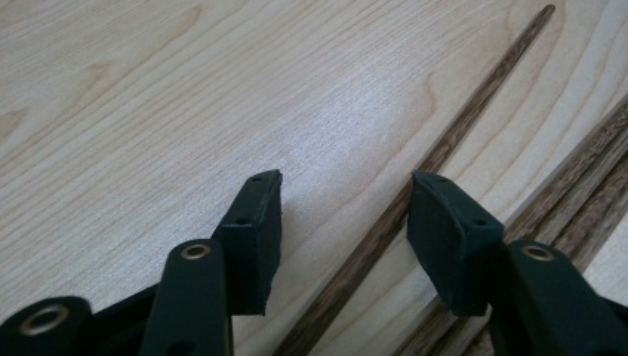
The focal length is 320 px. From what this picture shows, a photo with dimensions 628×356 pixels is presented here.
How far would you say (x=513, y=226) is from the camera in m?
0.105

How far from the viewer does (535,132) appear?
0.122 meters

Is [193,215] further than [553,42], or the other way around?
[553,42]

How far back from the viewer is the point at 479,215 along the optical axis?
0.228 feet

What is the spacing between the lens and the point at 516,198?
4.43 inches

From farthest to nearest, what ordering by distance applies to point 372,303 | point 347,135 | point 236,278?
point 347,135
point 372,303
point 236,278

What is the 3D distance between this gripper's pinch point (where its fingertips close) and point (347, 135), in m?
0.025

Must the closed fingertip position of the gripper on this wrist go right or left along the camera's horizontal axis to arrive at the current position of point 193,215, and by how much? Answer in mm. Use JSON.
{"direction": "left", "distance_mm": 51}

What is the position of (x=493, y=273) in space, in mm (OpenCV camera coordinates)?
(39, 21, 69)

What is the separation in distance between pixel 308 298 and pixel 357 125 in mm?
65

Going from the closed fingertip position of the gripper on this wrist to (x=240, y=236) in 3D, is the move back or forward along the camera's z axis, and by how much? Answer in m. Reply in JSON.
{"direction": "back", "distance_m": 0.046}

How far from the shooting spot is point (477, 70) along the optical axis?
0.133m

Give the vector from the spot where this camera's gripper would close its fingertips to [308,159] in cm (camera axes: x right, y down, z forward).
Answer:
(-1.2, -1.4, 0.5)

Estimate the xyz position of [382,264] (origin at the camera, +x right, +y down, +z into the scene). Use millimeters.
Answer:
(22, 28, 104)

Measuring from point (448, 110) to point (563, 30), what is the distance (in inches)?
2.81

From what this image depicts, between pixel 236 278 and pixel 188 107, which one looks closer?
pixel 236 278

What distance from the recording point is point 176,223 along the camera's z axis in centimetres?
11.0

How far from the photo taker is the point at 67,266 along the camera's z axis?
4.12 inches

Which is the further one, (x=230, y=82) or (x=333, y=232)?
(x=230, y=82)

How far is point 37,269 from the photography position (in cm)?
10.4

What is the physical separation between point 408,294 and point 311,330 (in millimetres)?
32

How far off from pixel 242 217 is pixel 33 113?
0.378 feet

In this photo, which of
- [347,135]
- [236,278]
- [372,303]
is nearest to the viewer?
[236,278]

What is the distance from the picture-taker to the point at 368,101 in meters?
0.128

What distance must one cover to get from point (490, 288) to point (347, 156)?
2.53 inches

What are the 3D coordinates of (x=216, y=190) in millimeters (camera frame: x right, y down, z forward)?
(-35, 4, 114)

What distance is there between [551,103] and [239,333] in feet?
0.471
